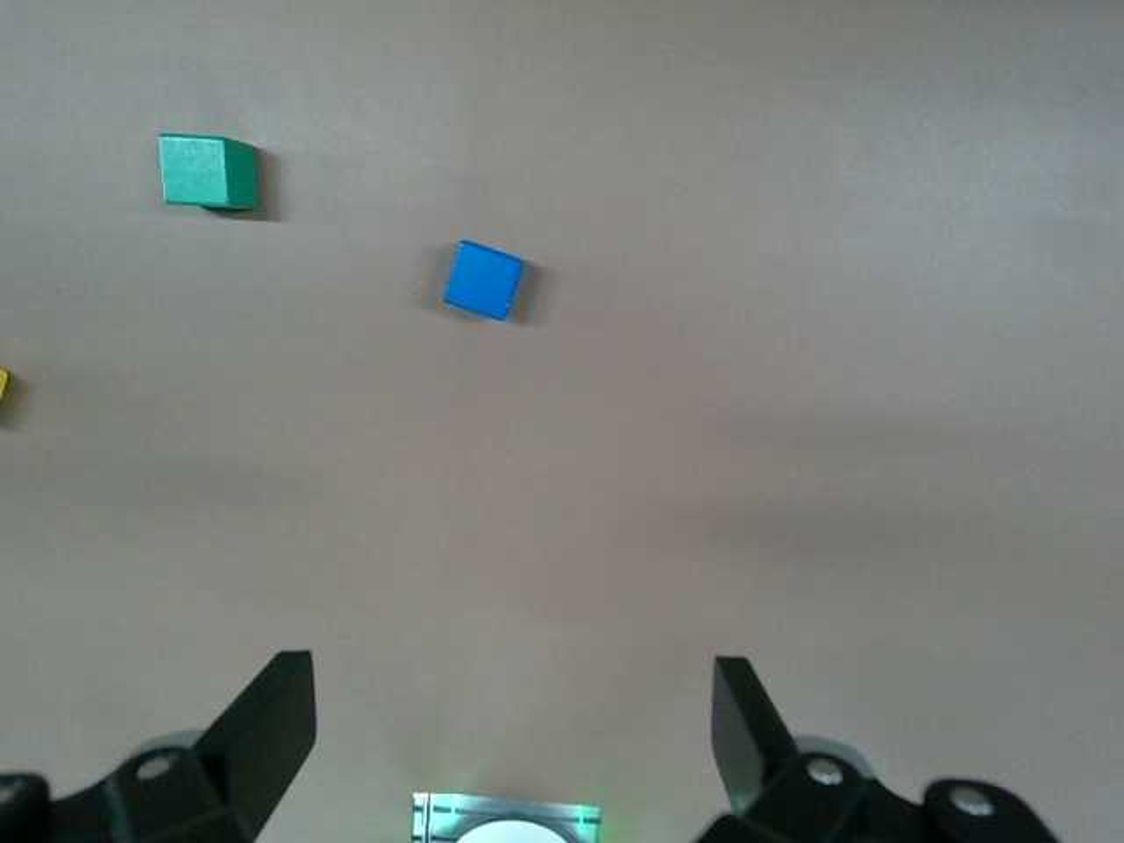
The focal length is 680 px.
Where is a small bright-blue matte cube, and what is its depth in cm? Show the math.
Pixel: (485, 273)
Edge pixels: (451, 269), (514, 291)
Size in pixels = √((514 − 451)² + (291 − 269)²) = 67 px
Actual size ≈ 5.1 cm
Distance from the camera = focal length × actual size ÷ size in pixels = 680 × 5.1 ÷ 67 = 51.8 cm
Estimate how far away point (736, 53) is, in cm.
52.1
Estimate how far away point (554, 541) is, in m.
0.63
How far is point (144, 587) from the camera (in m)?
0.64
